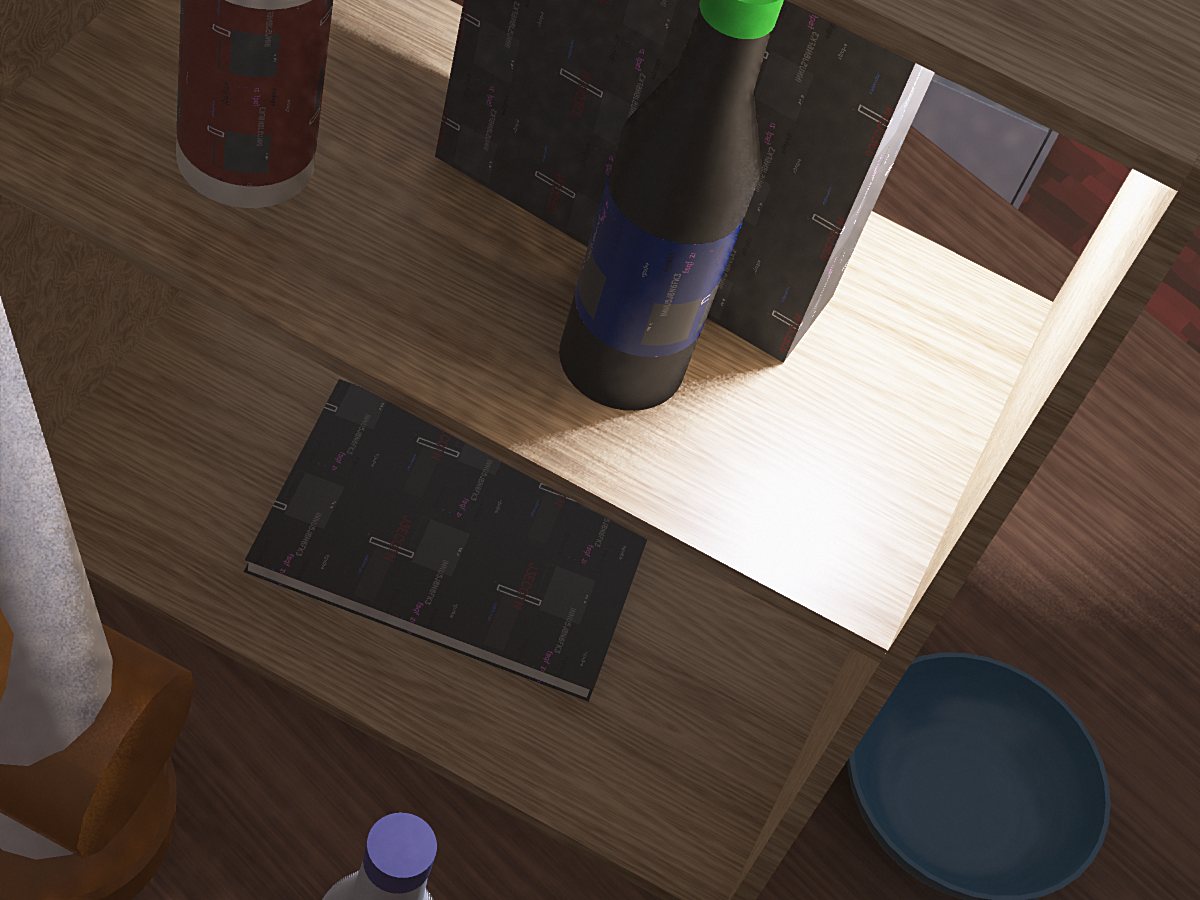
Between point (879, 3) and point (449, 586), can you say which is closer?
point (879, 3)

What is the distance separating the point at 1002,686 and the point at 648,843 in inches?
9.79

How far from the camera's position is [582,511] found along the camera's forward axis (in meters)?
1.201

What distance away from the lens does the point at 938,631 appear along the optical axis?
123.3 centimetres

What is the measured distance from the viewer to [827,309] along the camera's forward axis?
37.30 inches

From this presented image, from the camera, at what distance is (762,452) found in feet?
2.908

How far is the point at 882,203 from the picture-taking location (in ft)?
4.771

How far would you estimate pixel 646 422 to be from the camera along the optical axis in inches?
34.78

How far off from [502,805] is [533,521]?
184 millimetres

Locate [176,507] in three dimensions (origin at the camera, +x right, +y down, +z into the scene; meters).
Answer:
(-0.255, 0.035, 1.161)

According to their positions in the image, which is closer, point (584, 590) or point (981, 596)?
point (584, 590)

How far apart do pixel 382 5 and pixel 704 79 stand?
0.323 metres

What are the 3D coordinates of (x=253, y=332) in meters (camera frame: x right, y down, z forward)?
(-0.225, -0.076, 1.250)

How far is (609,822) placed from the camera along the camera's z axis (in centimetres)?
109.6

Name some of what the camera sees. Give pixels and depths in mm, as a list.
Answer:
- bowl (981, 781): 1169 mm

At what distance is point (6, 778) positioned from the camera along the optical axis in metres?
0.901

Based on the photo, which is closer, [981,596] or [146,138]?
[146,138]

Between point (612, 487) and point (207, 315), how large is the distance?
1.583 ft
